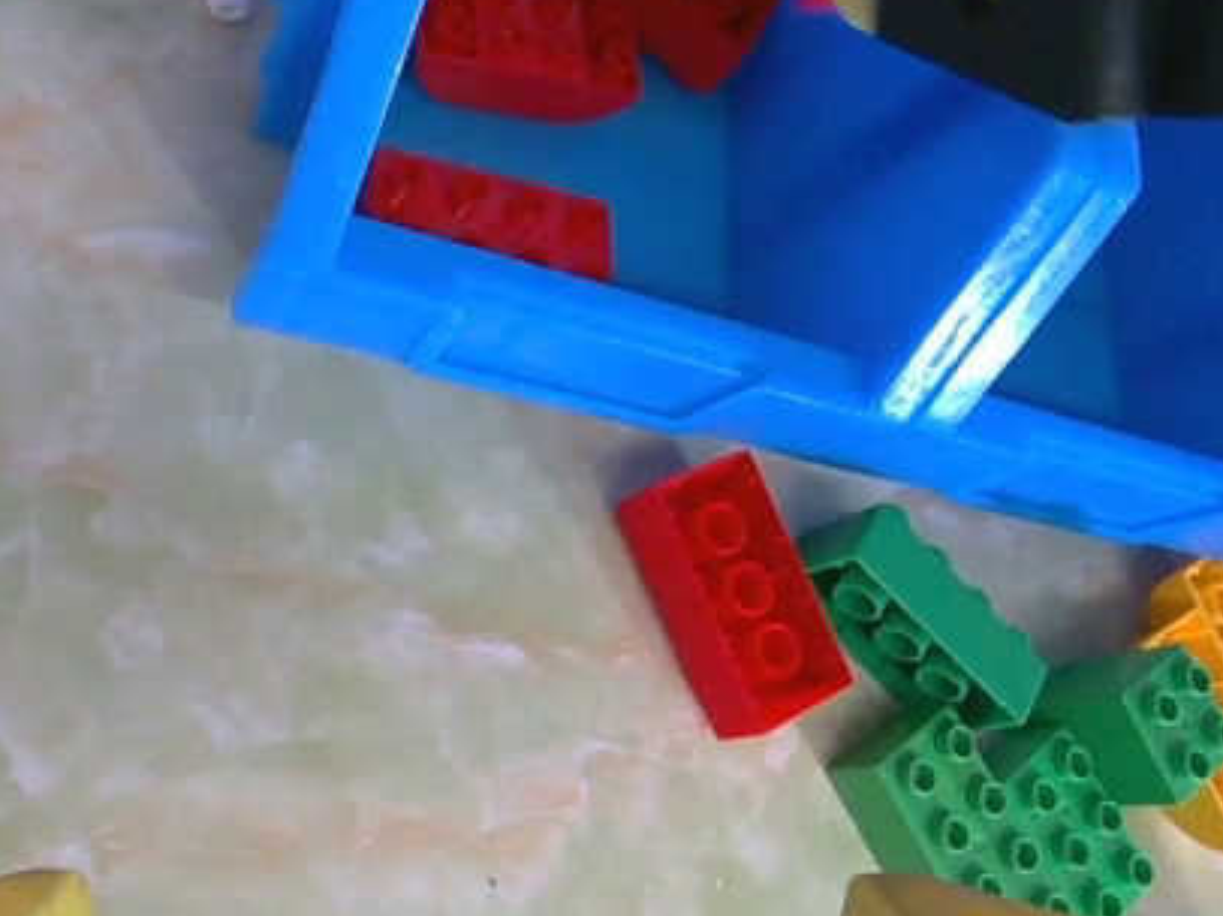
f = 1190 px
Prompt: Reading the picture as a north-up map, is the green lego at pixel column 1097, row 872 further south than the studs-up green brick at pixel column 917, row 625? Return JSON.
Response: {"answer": "yes"}

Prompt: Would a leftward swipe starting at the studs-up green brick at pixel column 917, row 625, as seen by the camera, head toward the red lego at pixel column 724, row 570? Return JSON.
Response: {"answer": "yes"}

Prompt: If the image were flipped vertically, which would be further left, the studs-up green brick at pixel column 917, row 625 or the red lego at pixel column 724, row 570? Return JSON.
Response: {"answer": "the red lego"}

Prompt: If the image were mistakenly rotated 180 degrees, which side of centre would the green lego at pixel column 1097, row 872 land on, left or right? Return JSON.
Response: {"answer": "left"}

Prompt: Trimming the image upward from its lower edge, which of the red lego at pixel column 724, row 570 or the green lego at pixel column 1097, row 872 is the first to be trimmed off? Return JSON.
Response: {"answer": "the green lego"}

